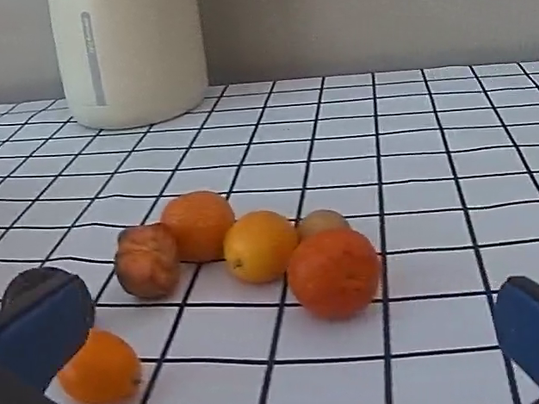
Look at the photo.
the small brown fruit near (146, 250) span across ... 1.2 inches
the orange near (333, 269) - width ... 1.5 inches
